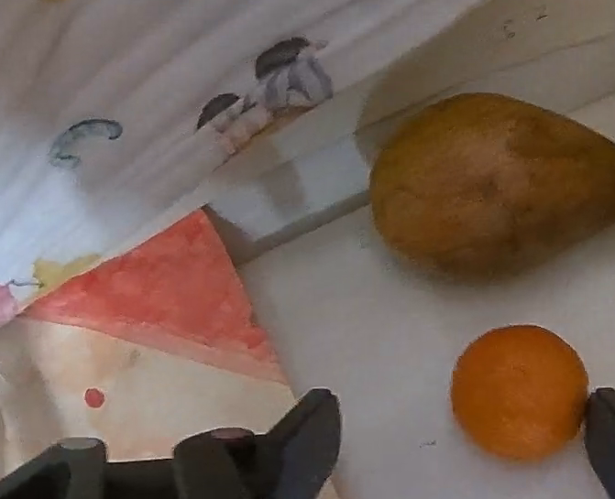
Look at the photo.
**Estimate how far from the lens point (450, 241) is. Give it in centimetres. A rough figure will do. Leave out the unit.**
17

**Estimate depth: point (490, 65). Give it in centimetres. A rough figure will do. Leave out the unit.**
20

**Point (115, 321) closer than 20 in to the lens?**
Yes.

